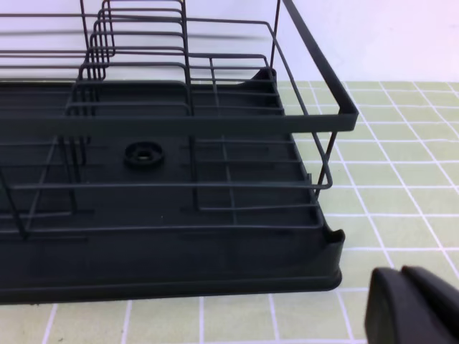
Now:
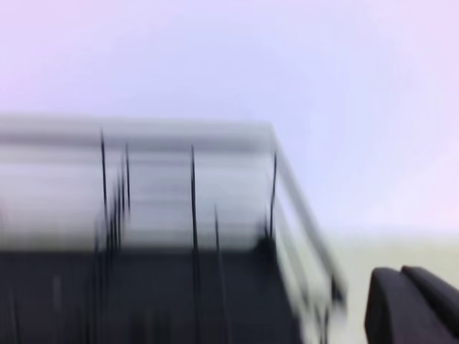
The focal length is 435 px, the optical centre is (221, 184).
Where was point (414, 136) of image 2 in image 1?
out of view
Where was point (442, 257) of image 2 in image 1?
[454, 102]
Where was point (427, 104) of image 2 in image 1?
out of view
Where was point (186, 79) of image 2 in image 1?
out of view
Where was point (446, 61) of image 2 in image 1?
out of view
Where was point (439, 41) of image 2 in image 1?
out of view
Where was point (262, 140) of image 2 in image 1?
out of view
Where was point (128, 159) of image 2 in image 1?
out of view
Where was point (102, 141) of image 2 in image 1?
out of view
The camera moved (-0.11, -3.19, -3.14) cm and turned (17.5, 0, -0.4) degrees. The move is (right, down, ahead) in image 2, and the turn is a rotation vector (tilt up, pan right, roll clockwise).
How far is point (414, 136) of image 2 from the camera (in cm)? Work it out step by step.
In image 1: out of view, so can't triangulate
Depth by eye ≈ 61.3 cm
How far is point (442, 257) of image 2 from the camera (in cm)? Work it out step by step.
In image 1: (454, 102)
Lens distortion: small
Without the rotation = (454, 102) rotated by (-17.5, 0, 0.4) degrees = (452, 238)
Shift in y = 238 - 257 = -19 px
Pixels from centre = 238 - 184 = 54 px
Depth = (focal length · move down - pixels from centre · move ahead) / shift = (435 · (-3.19) - 54 · (-3.14)) / (-19) = (-1387.65 - (-169.56)) / (-19) = -1218.09 / (-19) = 64.1 cm
